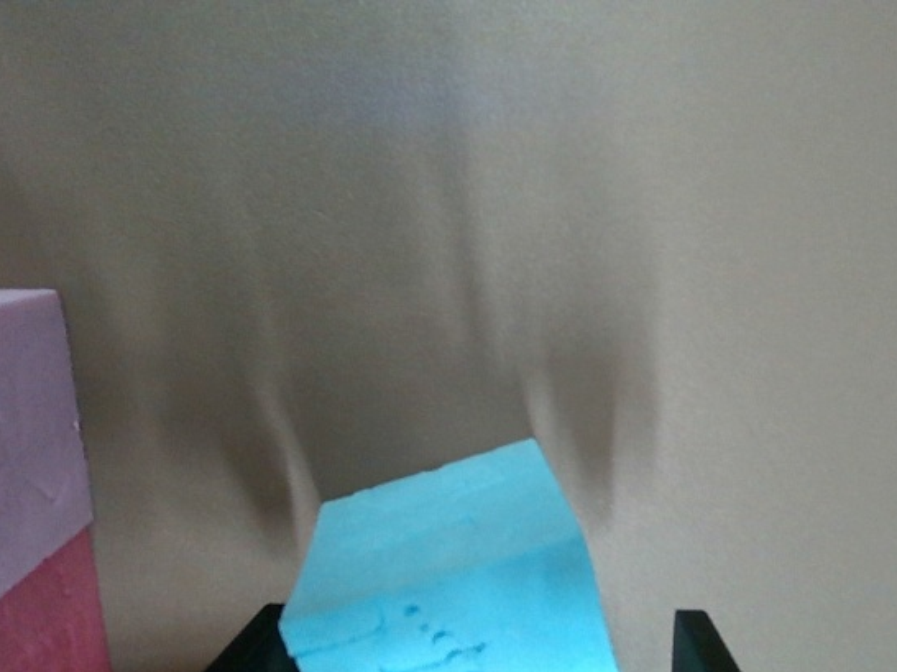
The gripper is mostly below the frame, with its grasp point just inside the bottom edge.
The gripper tips — how far from the light blue block @ column 459, row 643? In millimetres, please.
About 46mm straight-line.
